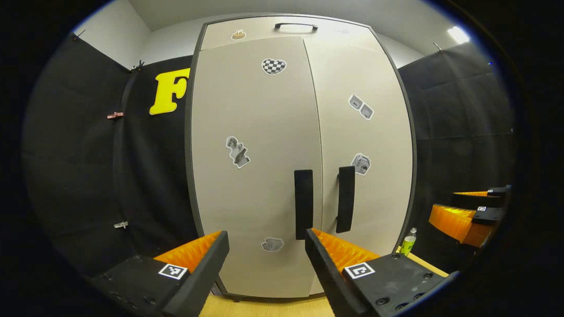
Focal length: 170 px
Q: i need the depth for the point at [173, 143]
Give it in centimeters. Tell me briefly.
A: The range from the camera to the point at [173, 143] is 81.2 centimeters.
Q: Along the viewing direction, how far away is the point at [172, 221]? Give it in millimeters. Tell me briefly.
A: The depth of the point at [172, 221] is 782 millimeters.
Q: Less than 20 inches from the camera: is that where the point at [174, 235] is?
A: No.
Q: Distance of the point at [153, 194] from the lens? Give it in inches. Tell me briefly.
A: The distance from the camera to the point at [153, 194] is 29.5 inches.
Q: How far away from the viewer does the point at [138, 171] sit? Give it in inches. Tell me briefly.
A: The camera sees the point at [138, 171] at a depth of 28.2 inches.
